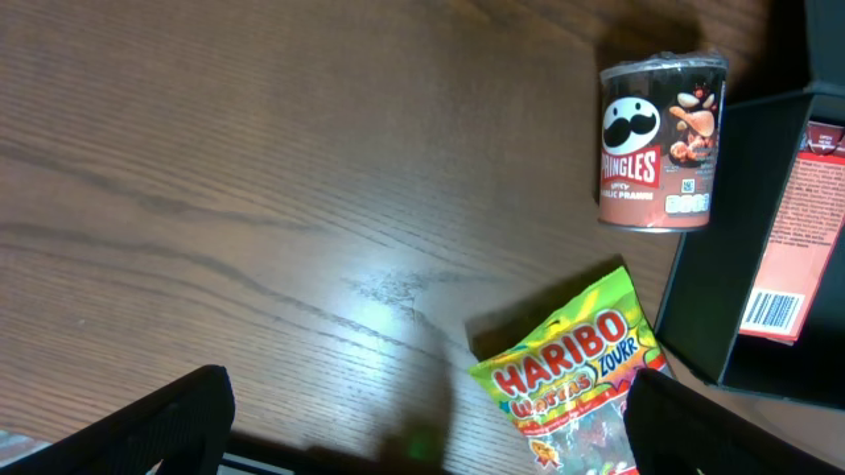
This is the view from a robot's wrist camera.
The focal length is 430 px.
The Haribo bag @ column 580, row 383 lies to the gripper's right.
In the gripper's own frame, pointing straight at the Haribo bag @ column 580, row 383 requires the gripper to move down.
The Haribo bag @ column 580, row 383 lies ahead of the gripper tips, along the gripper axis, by 172 mm.
